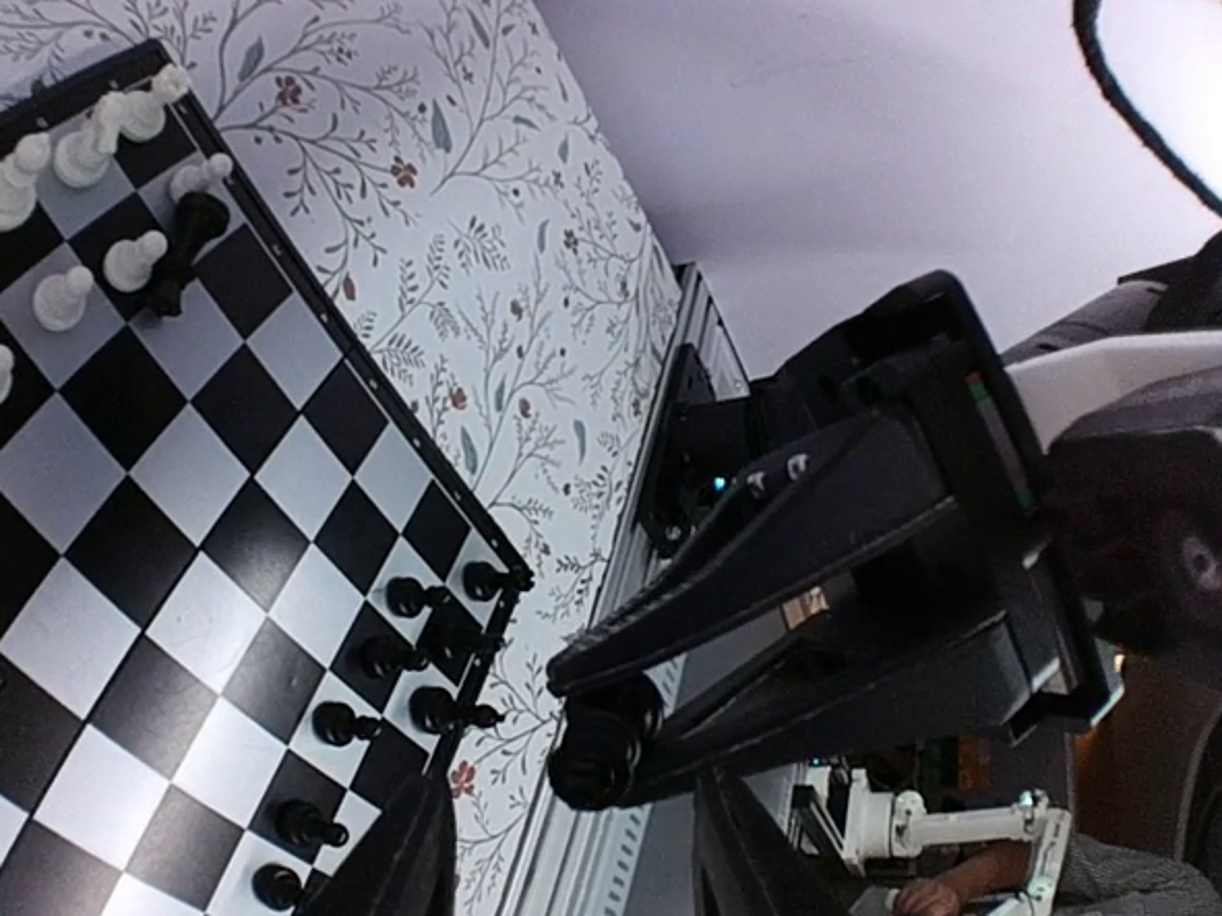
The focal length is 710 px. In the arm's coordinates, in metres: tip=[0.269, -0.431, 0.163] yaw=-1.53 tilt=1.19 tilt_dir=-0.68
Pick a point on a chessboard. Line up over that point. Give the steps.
Chessboard: pixel (203, 534)
Spot straight below the gripper: (145, 717)
Offset right in the image ≈ 0.014 m
Offset up in the image ≈ 0.056 m
Image right, in the arm's axes = (cos(yaw), sin(yaw)) = (cos(-1.53), sin(-1.53)) = (0.041, -0.999)
Image up, in the arm's axes = (-sin(yaw), cos(yaw)) = (0.999, 0.041)
Move = offset right × image right + offset up × image up = 0.014 × (0.041, -0.999) + 0.056 × (0.999, 0.041) = (0.057, -0.012) m
New position = tip + move = (0.269, -0.431) + (0.057, -0.012) = (0.326, -0.443) m
Length of the move = √(0.057² + (-0.012)²) = 0.058 m
Lined up before moving (within 0.02 m)? 0.058 ≥ 0.02, so no
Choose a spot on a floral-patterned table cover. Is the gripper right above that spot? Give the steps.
Floral-patterned table cover: pixel (398, 100)
Spot straight below the gripper: (145, 717)
Offset right in the image ≈ 0.076 m
Offset up in the image ≈ 0.292 m
Image right, in the arm's axes = (cos(yaw), sin(yaw)) = (cos(-1.53), sin(-1.53)) = (0.041, -0.999)
Image up, in the arm's axes = (-sin(yaw), cos(yaw)) = (0.999, 0.041)
Move = offset right × image right + offset up × image up = 0.076 × (0.041, -0.999) + 0.292 × (0.999, 0.041) = (0.295, -0.064) m
New position = tip + move = (0.269, -0.431) + (0.295, -0.064) = (0.564, -0.495) m
Length of the move = √(0.295² + (-0.064)²) = 0.302 m
Lined up (within 0.02 m)? 0.302 ≥ 0.02, so no
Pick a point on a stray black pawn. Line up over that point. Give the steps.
Stray black pawn: pixel (338, 726)
Spot straight below the gripper: (145, 717)
Offset right in the image ≈ 0.068 m
Offset up in the image ≈ -0.001 m
Image right, in the arm's axes = (cos(yaw), sin(yaw)) = (cos(-1.53), sin(-1.53)) = (0.041, -0.999)
Image up, in the arm's axes = (-sin(yaw), cos(yaw)) = (0.999, 0.041)
Move = offset right × image right + offset up × image up = 0.068 × (0.041, -0.999) + (-0.001) × (0.999, 0.041) = (0.002, -0.068) m
New position = tip + move = (0.269, -0.431) + (0.002, -0.068) = (0.271, -0.499) m
Length of the move = √(0.002² + (-0.068)²) = 0.068 m
Lined up before moving (within 0.02 m)? 0.068 ≥ 0.02, so no
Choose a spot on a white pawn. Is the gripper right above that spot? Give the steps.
White pawn: pixel (7, 187)
Spot straight below the gripper: (145, 717)
Offset right in the image ≈ -0.078 m
Offset up in the image ≈ 0.127 m
Image right, in the arm's axes = (cos(yaw), sin(yaw)) = (cos(-1.53), sin(-1.53)) = (0.041, -0.999)
Image up, in the arm's axes = (-sin(yaw), cos(yaw)) = (0.999, 0.041)
Move = offset right × image right + offset up × image up = -0.078 × (0.041, -0.999) + 0.127 × (0.999, 0.041) = (0.124, 0.083) m
New position = tip + move = (0.269, -0.431) + (0.124, 0.083) = (0.393, -0.348) m
Length of the move = √(0.124² + 0.083²) = 0.149 m
Lined up (within 0.02 m)? 0.149 ≥ 0.02, so no
